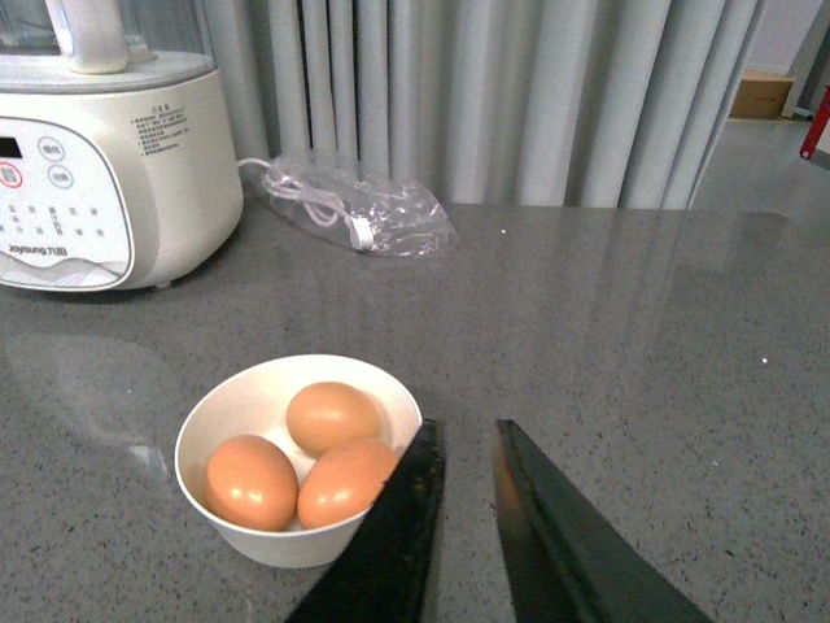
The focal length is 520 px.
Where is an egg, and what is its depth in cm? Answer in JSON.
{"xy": [252, 487], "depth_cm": 23.0}
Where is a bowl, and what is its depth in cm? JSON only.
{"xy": [249, 403], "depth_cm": 28.7}
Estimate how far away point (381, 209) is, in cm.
51.2
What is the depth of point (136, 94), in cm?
35.9
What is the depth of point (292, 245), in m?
0.54
